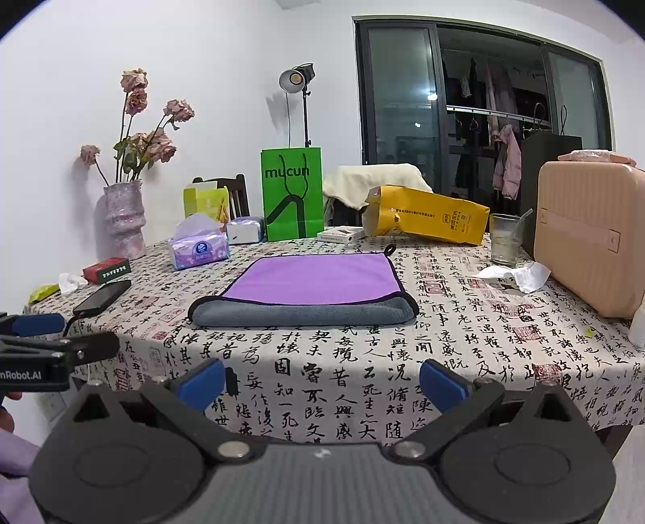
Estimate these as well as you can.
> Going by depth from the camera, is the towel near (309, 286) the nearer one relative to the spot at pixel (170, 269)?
Yes
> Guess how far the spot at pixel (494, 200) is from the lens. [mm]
I'd say 3081 mm.
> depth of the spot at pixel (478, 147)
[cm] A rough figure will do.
Around 290 cm.
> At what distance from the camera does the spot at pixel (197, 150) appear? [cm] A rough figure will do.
Depth: 118 cm.
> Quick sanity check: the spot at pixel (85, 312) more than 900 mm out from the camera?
No
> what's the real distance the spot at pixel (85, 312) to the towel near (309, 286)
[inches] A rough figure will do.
My estimate is 16 in.
